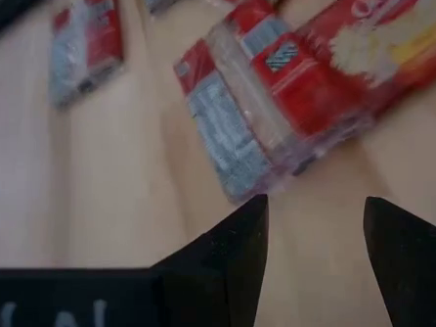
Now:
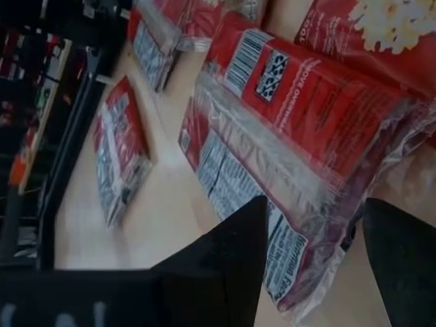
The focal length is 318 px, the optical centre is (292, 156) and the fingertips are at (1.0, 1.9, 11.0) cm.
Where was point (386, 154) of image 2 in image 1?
[336, 132]
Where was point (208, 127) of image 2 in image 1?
[213, 69]
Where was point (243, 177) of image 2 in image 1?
[234, 114]
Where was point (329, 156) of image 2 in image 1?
[305, 123]
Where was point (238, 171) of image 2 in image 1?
[230, 108]
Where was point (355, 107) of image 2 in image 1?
[328, 100]
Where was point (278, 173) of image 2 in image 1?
[264, 121]
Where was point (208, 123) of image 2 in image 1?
[214, 66]
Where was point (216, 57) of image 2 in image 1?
[237, 20]
